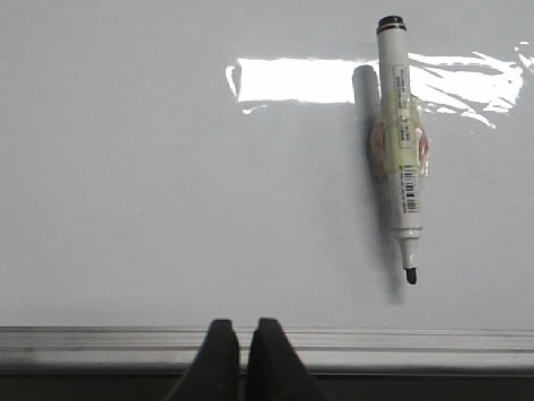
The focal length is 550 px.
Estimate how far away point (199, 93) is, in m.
0.304
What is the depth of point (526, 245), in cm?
29.6
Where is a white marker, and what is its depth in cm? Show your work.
Pixel: (396, 110)
Opposite edges: (392, 16), (410, 283)
Size in pixels = √((410 − 392)² + (283 − 16)²) = 268 px
Actual size ≈ 13.9 cm
Depth = focal length × actual size / size in pixels = 550 × 13.9 / 268 = 28.5 cm
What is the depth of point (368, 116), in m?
0.307
